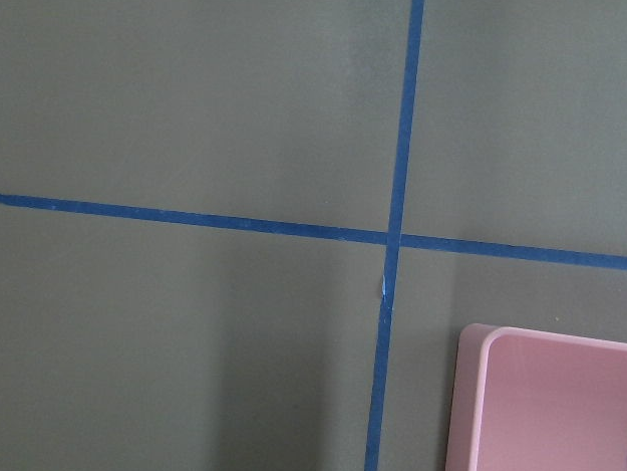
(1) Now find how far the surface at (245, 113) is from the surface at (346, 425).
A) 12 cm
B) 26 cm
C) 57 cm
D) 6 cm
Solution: B
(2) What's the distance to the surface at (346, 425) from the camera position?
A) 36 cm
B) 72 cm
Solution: A
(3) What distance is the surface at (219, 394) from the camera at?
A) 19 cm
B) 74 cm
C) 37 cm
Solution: C
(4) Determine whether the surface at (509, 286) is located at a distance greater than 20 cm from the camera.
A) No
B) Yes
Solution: B
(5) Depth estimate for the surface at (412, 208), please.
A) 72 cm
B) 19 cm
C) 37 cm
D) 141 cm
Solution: C
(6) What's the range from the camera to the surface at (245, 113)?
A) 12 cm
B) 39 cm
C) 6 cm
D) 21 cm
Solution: B
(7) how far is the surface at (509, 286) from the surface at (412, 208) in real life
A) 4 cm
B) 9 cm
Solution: B
